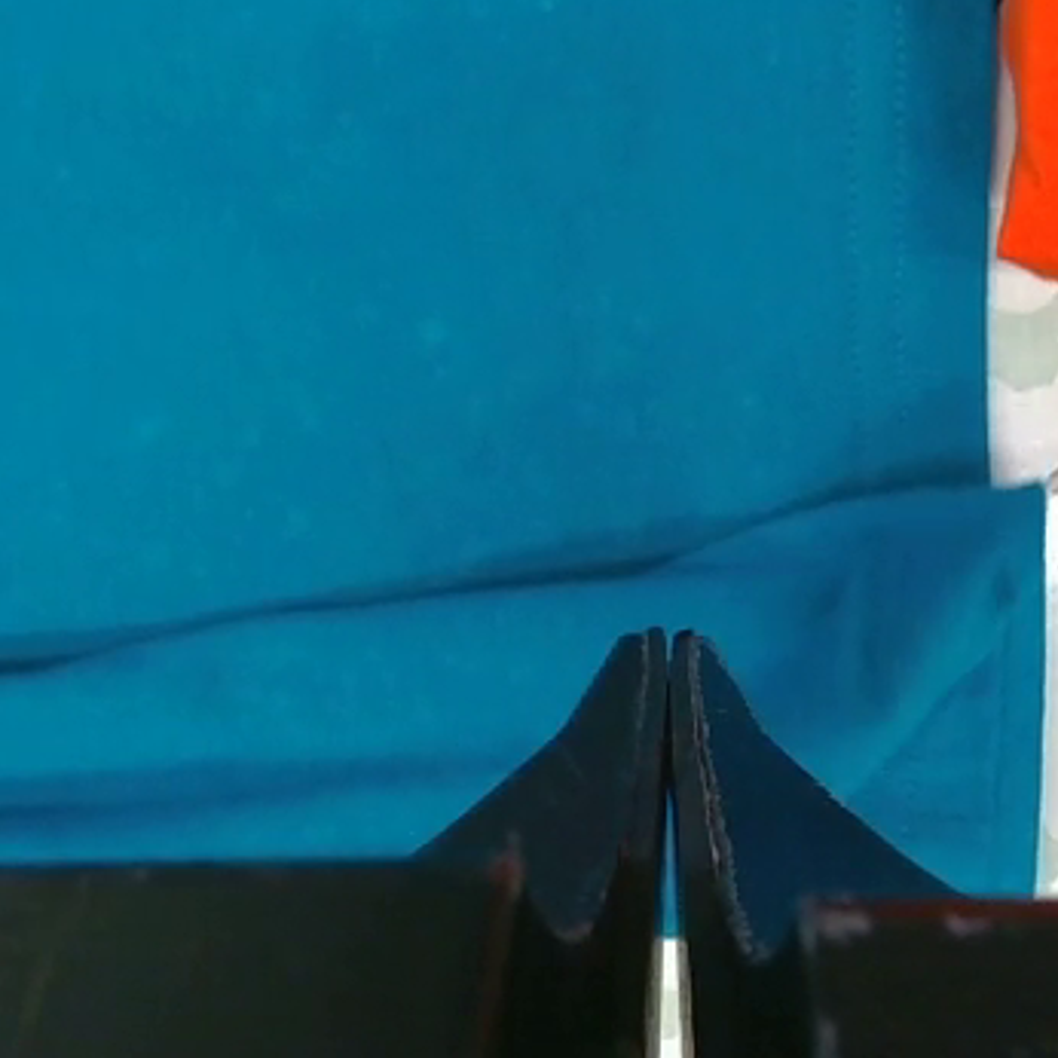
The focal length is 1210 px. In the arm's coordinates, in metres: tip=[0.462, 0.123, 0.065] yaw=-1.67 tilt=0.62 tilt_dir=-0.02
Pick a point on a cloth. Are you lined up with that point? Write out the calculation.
Cloth: at (325, 249)
Where the gripper would land if lowered straight down: (684, 562)
Offset right in the image ≈ -0.055 m
Offset up in the image ≈ 0.048 m
Image right, in the arm's axes = (cos(yaw), sin(yaw)) = (cos(-1.67), sin(-1.67)) = (-0.099, -0.995)
Image up, in the arm's axes = (-sin(yaw), cos(yaw)) = (0.995, -0.099)
Move = offset right × image right + offset up × image up = -0.055 × (-0.099, -0.995) + 0.048 × (0.995, -0.099) = (0.053, 0.050) m
Target = tip + move = (0.462, 0.123) + (0.053, 0.050) = (0.515, 0.173) m
Distance to move = √(0.053² + 0.050²) = 0.073 m
Lined up (within 0.02 m)? 0.073 ≥ 0.02, so no
